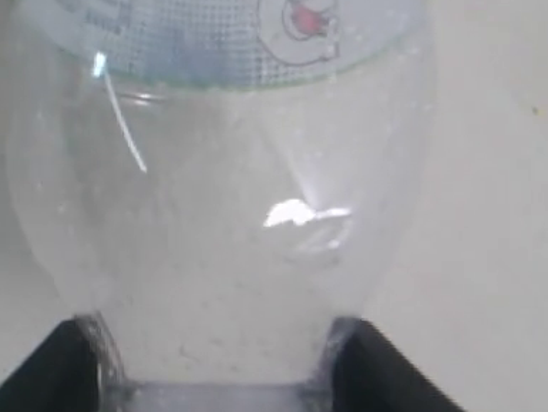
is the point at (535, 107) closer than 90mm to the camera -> No.
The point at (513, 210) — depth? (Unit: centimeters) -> That's 18.2cm.
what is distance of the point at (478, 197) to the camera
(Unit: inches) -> Somewhere near 7.1in.
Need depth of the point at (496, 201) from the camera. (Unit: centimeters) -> About 18.1cm.
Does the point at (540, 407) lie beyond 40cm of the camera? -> No.
